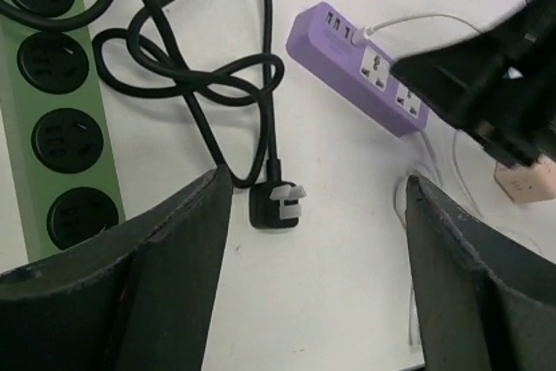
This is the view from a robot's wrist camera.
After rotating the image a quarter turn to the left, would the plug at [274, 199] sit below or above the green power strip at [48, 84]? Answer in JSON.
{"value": "above"}
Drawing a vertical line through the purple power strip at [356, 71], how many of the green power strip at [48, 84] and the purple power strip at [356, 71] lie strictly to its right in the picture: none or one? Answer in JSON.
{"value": "none"}
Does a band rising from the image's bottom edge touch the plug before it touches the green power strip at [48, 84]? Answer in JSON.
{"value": "yes"}
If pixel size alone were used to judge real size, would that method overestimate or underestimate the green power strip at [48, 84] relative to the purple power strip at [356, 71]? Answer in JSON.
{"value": "overestimate"}
